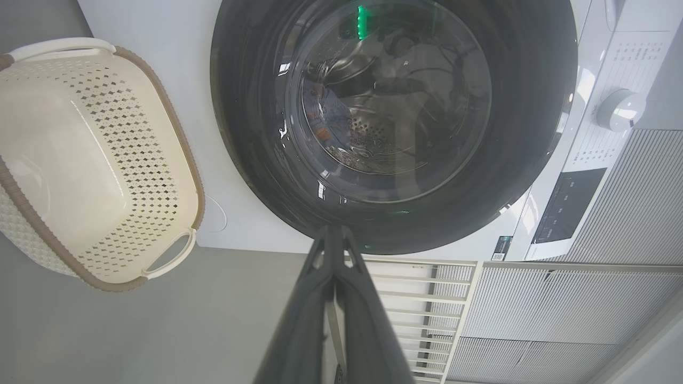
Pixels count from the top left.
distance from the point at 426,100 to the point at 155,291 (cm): 60.6
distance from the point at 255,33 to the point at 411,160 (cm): 28.6
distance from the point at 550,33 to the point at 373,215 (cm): 32.0
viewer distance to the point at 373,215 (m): 0.434
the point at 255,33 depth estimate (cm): 31.1
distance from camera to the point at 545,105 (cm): 29.7
